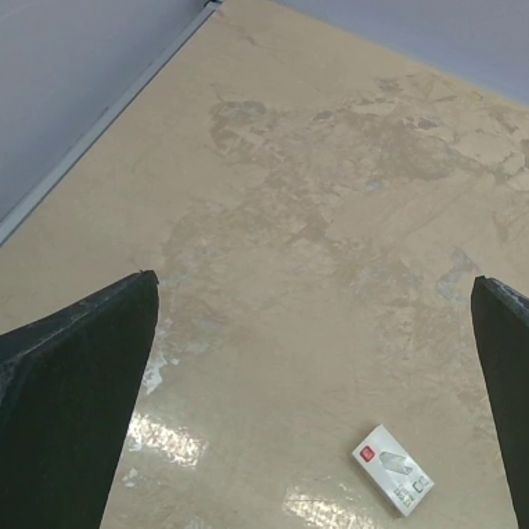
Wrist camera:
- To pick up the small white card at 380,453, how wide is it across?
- 2.8 cm
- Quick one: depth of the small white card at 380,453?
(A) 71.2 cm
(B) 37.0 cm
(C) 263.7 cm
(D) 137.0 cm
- B
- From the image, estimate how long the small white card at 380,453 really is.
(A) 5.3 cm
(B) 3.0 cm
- A
